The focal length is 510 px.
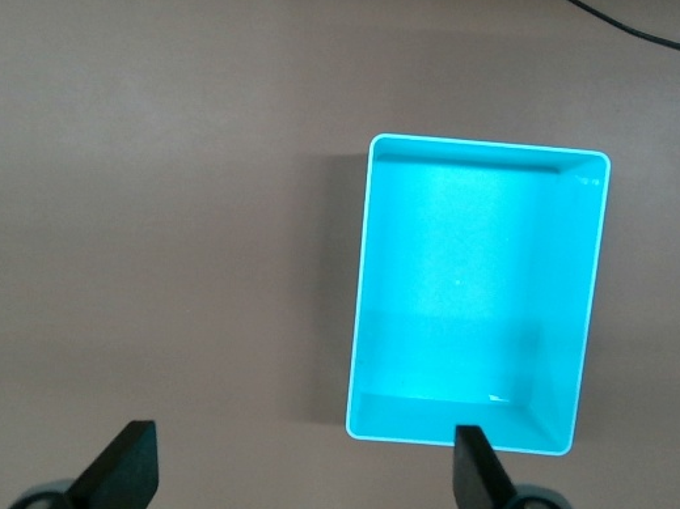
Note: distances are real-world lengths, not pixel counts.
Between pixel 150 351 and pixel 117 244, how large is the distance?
141mm

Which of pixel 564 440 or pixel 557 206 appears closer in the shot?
pixel 564 440

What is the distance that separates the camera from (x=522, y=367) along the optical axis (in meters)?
0.629

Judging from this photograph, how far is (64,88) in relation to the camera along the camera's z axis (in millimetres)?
609

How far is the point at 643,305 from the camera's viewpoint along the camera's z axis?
2.027 feet

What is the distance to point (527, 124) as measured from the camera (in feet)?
1.964

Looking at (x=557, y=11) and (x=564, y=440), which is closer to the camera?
(x=564, y=440)

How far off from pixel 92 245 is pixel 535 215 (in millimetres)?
545

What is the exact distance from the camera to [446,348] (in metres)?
0.629

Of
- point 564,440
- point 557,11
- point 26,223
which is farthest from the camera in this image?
point 26,223

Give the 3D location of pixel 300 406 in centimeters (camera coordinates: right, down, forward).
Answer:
(-5.0, 19.2, 64.3)

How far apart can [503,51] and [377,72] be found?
150 millimetres

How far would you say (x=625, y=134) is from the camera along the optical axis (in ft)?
1.958

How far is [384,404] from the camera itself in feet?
2.030

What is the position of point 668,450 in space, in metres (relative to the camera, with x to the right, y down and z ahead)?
(0.417, 0.249, 0.636)

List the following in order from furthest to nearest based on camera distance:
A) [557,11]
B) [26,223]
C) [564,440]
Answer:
[26,223] > [557,11] > [564,440]

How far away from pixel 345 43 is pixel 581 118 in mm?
294

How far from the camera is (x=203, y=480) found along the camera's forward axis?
2.158 feet

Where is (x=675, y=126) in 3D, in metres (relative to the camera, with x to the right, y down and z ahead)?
(0.400, -0.153, 0.594)

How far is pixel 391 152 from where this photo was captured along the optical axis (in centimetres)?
58.9

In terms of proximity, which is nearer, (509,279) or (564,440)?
(564,440)

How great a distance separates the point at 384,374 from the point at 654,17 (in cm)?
53.2

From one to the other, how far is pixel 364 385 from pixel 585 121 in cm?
41.7
